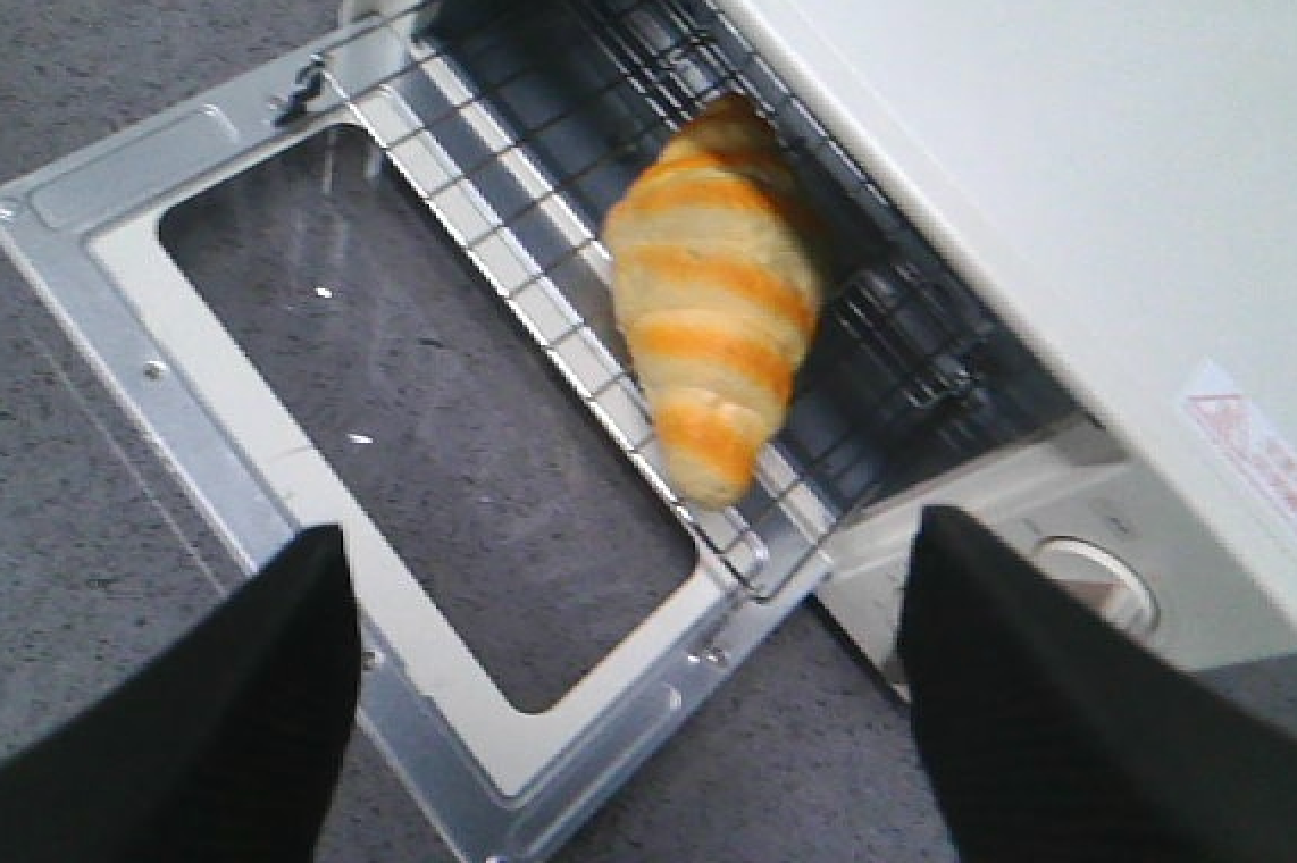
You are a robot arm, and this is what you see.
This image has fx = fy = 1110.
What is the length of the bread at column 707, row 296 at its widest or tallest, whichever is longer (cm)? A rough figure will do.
11 cm
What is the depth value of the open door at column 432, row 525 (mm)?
415 mm
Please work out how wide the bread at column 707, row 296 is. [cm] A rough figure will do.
7 cm
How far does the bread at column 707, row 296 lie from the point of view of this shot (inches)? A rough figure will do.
14 in
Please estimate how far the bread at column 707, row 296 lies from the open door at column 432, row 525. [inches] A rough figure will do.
6 in
